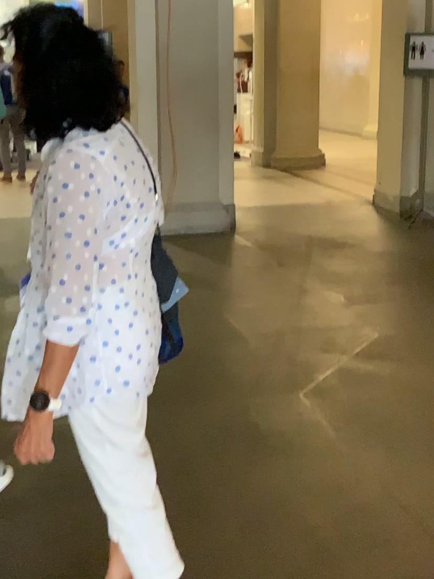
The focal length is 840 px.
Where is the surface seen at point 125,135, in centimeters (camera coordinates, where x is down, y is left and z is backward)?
(-35, 21, -187)

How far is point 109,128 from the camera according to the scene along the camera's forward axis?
183 centimetres

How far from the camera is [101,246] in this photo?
5.96ft

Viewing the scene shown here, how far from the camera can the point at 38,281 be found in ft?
5.90

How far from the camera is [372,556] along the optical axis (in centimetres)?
263

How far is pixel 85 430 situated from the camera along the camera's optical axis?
6.45ft

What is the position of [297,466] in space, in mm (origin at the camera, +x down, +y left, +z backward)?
(663, -306, -3227)

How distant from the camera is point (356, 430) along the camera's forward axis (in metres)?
3.51

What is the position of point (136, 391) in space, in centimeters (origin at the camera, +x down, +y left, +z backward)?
(24, 19, -198)

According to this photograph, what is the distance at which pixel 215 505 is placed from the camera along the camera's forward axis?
2.97 m

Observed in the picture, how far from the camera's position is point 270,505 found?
2.95 meters

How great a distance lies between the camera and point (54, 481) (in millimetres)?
3181
